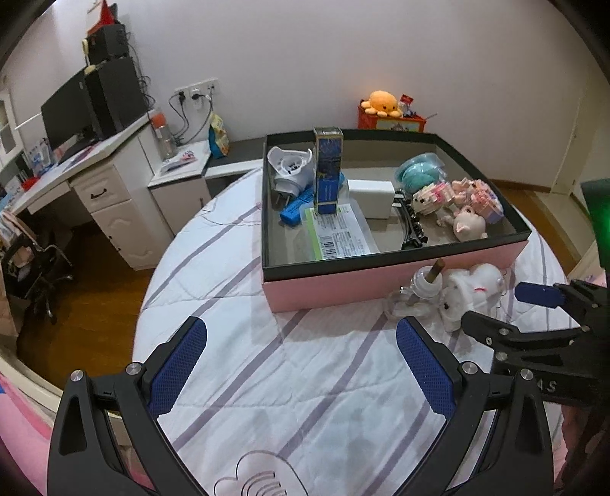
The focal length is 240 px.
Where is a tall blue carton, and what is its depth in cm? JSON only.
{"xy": [329, 138], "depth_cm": 15.5}
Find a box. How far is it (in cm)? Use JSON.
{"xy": [295, 283], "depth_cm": 16.1}
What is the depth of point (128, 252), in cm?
100.9
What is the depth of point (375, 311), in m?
0.184
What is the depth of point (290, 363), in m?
0.160
